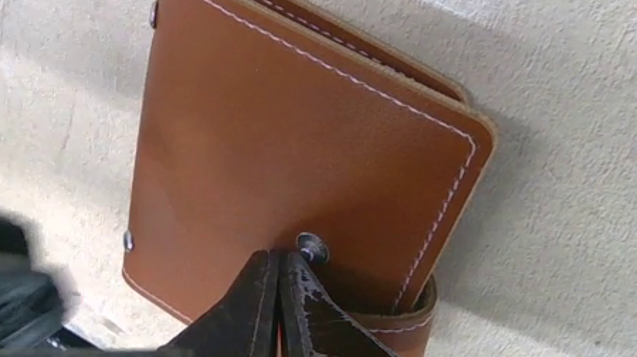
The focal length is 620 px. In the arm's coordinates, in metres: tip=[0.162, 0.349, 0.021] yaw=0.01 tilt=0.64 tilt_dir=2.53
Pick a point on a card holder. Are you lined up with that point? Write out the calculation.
Card holder: at (312, 136)
Spot straight below the gripper: (310, 242)
Gap right in the image ≈ 0.009 m
Gap up in the image ≈ 0.039 m
Image right, in the arm's axes = (cos(yaw), sin(yaw)) = (cos(0.01), sin(0.01)) = (1.000, 0.010)
Image up, in the arm's axes = (-sin(yaw), cos(yaw)) = (-0.010, 1.000)
Move = gap right × image right + gap up × image up = 0.009 × (1.000, 0.010) + 0.039 × (-0.010, 1.000) = (0.009, 0.039) m
Target = tip + move = (0.162, 0.349) + (0.009, 0.039) = (0.171, 0.388) m
Length of the move = √(0.009² + 0.039²) = 0.040 m
Lined up (within 0.02 m)? 0.040 ≥ 0.02, so no
